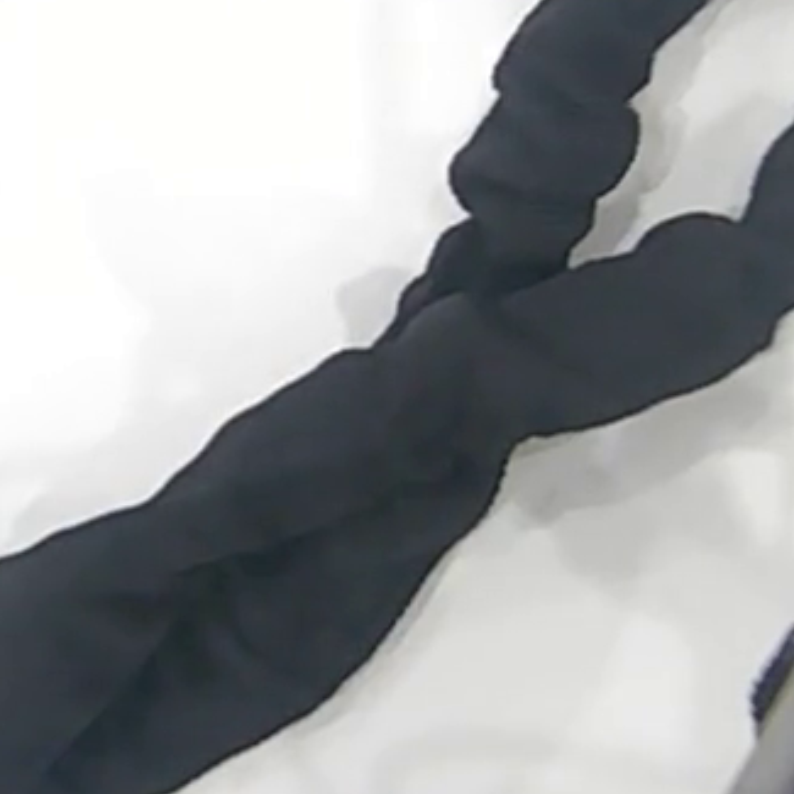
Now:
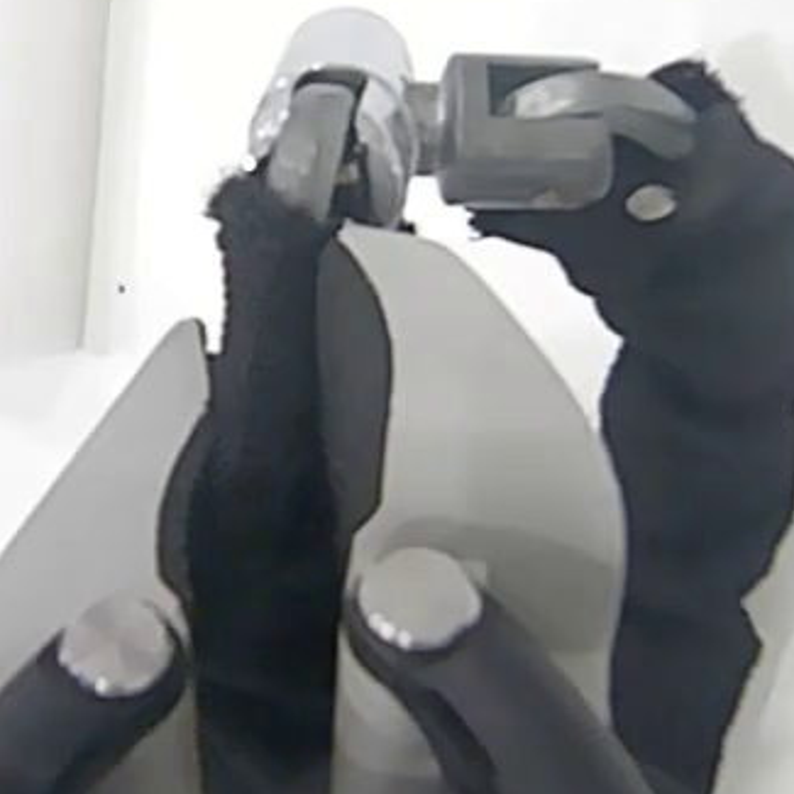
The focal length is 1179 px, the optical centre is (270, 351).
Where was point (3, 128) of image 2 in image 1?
out of view
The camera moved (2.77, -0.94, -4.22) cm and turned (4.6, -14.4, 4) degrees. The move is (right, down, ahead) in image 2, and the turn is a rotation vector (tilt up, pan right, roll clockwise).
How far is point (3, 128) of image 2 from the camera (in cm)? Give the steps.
Same point in image 1: out of view, so can't triangulate
Depth by eye ≈ 27.5 cm
